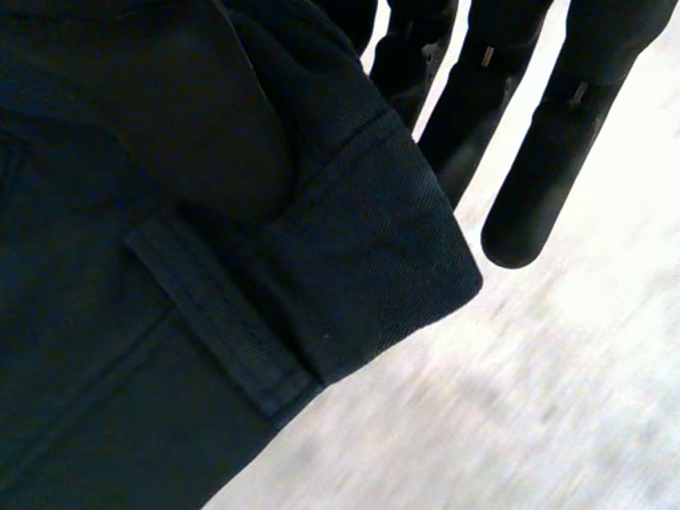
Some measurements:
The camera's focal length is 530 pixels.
distance from camera to the spot at 474,434? Report lengths in cm. Digits only.
53.6
Which is closest to the camera between the spot at 595,504 and the spot at 660,249?
spot at 595,504
Please tell me the depth of the spot at 546,458 as seen from the camera. Report lengths in cm. Digits only.
52.8
